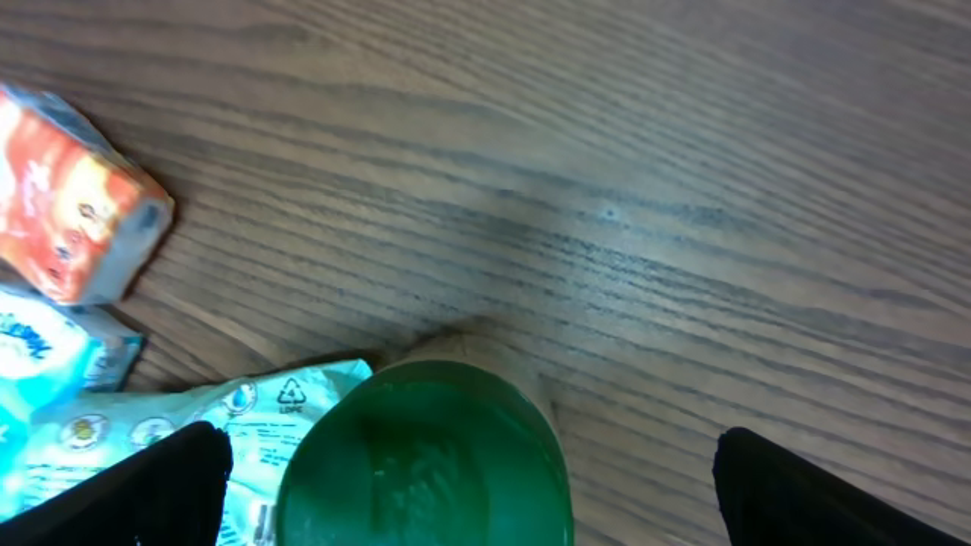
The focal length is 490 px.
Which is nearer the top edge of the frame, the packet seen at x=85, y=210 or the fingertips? the packet seen at x=85, y=210
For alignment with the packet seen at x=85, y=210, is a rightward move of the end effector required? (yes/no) no
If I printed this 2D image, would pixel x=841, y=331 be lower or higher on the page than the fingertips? higher
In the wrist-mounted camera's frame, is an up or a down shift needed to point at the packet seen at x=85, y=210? up
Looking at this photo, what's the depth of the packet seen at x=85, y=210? 167 millimetres
